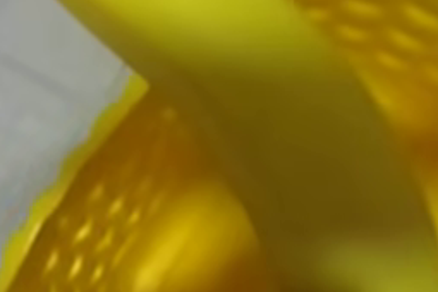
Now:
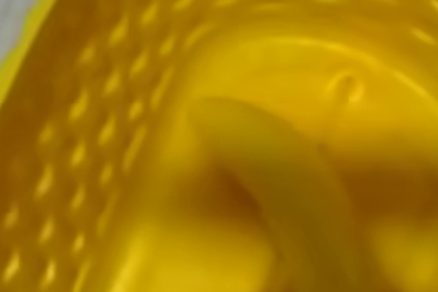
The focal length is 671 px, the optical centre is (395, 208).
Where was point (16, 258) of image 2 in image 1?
[88, 225]
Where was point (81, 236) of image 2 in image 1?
[137, 211]
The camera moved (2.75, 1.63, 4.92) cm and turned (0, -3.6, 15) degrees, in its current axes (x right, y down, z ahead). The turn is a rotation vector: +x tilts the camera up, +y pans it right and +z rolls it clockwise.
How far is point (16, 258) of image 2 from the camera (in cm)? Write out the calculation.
Match in image 1: (88, 225)
Lens distortion: too large to triangulate
Depth ≈ 18.6 cm
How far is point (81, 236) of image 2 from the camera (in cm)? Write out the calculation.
Match in image 1: (137, 211)
Lens distortion: too large to triangulate
Depth ≈ 22.1 cm
